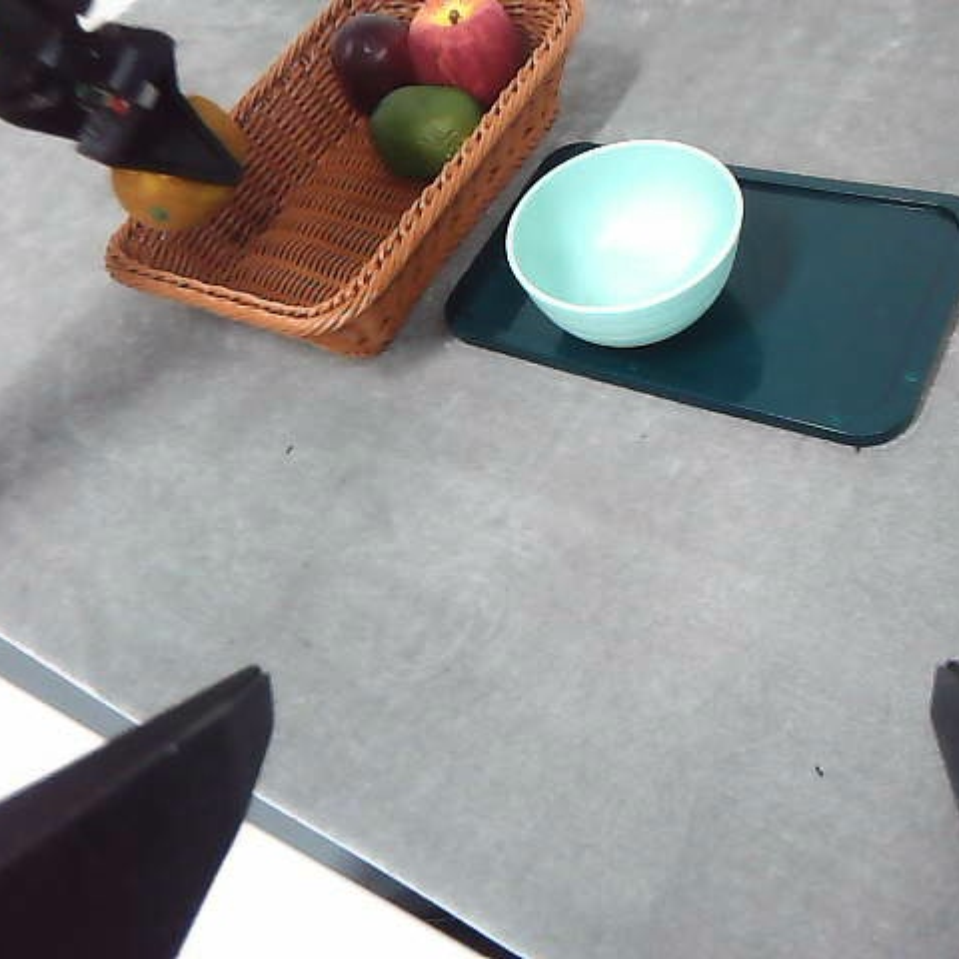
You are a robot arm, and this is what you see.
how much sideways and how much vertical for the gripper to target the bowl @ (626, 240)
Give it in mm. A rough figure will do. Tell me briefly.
Approximately 14 millimeters to the right and 13 millimeters up.
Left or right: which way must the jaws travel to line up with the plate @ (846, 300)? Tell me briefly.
Right, I think.
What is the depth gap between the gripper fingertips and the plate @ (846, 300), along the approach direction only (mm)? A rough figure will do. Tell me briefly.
About 365 millimeters, forward only.
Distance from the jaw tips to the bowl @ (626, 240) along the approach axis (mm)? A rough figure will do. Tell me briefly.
Something like 412 millimeters.
